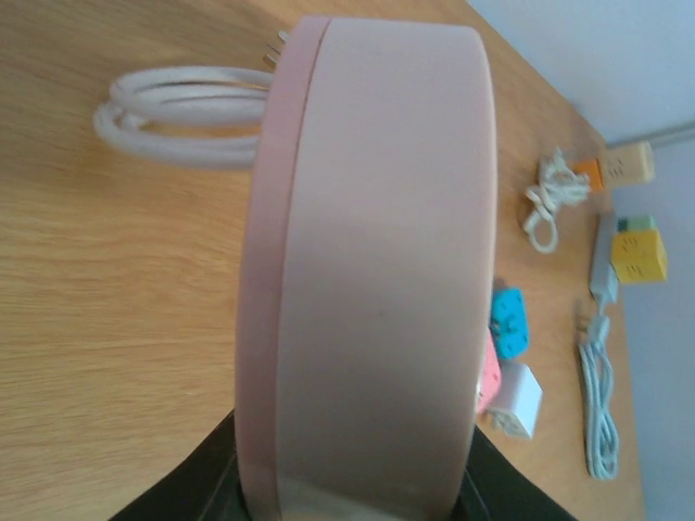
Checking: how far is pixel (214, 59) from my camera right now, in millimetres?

It's 228 mm away.

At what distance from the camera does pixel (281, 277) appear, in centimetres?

5.7 cm from the camera.

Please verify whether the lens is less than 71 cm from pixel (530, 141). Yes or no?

Yes.

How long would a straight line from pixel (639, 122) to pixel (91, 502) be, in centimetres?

Around 91.1 cm, point to point.

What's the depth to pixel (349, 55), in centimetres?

It's roughly 6.6 cm from the lens.

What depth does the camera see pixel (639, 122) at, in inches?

Close to 29.3 in.

